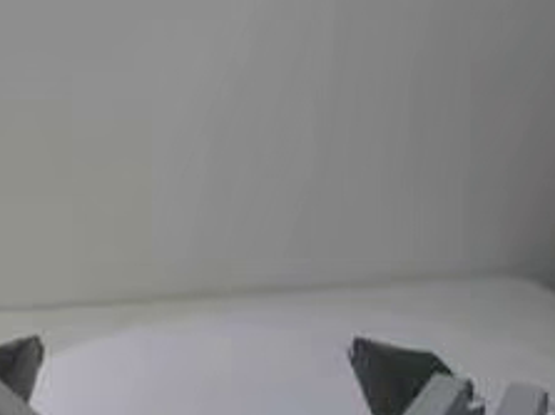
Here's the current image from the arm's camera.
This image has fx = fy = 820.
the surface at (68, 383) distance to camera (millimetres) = 478
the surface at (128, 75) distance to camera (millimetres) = 706
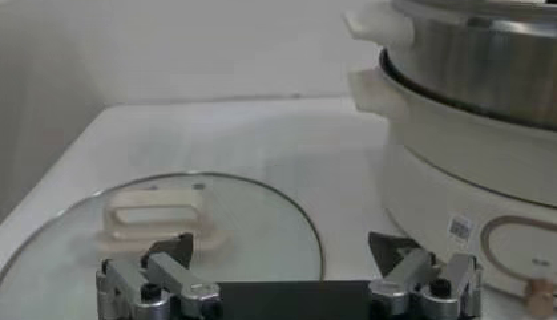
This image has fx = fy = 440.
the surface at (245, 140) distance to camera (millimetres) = 596
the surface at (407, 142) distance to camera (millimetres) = 364
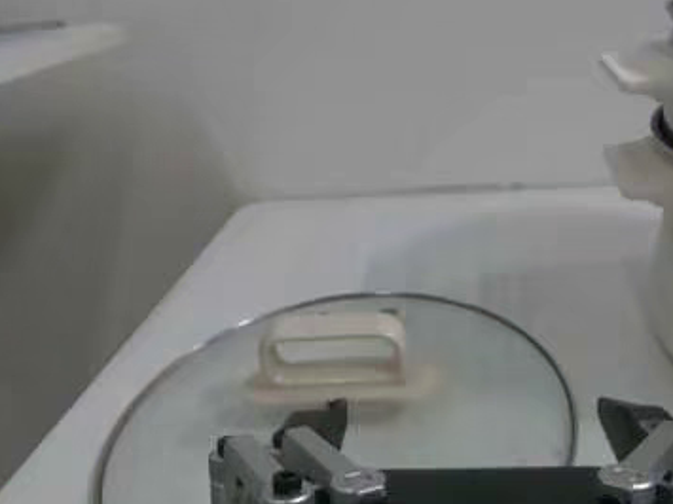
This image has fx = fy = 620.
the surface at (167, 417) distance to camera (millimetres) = 419
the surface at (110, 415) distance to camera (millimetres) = 436
